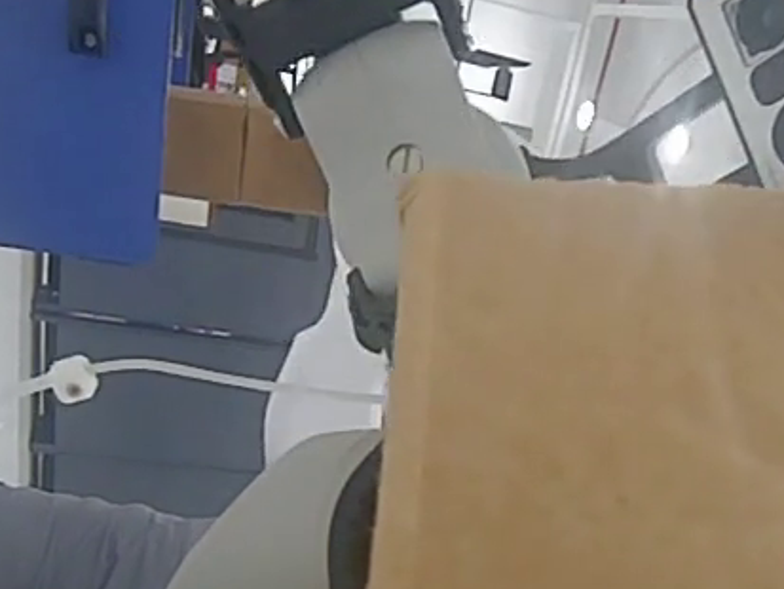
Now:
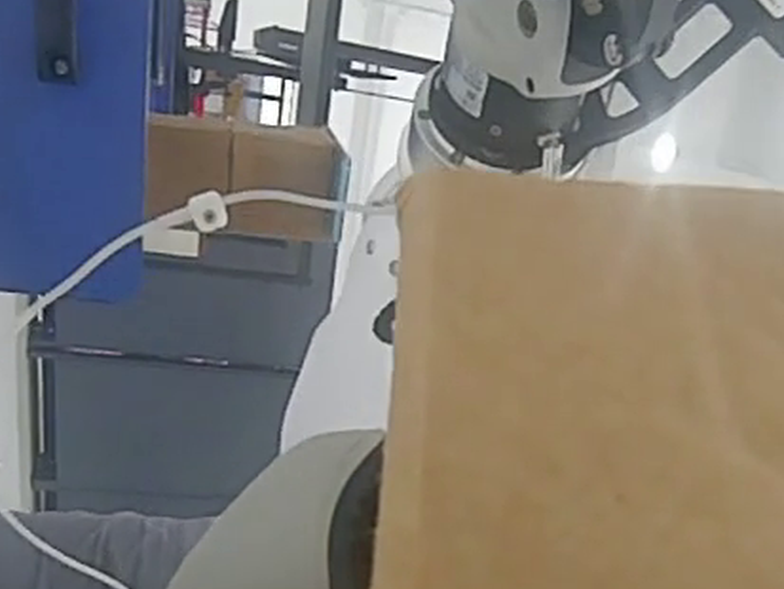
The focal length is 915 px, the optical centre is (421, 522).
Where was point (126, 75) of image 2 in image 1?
[150, 48]
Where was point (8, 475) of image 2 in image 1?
[8, 437]
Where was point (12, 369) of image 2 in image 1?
[15, 331]
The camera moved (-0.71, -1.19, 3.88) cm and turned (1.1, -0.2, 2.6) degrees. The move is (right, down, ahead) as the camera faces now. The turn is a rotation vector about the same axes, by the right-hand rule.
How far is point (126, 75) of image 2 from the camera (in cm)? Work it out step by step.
Match in image 1: (150, 48)
Lens distortion: too large to triangulate
Depth: about 56.0 cm
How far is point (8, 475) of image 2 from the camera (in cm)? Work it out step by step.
Match in image 1: (8, 437)
Lens distortion: small
With the camera's turn undone = (8, 437) rotated by (-1.1, 0.2, -2.6) degrees = (9, 473)
Parallax in y = 473 - 475 = -2 px, too small to triangulate
Depth: about 427.8 cm
